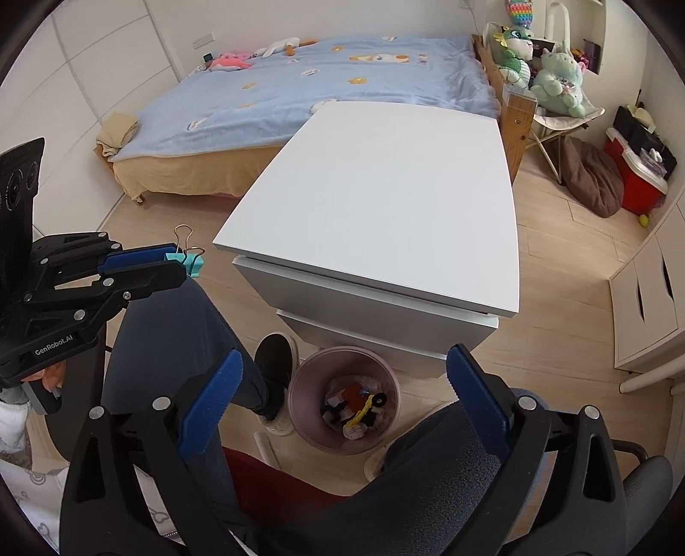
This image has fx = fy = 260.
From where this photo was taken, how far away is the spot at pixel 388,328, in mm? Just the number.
347
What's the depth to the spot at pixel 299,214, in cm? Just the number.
29.7
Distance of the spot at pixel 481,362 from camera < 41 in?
yes
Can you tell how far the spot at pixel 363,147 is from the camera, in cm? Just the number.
34.9
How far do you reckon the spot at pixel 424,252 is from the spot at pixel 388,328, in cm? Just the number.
13.9
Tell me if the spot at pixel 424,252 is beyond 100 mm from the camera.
yes
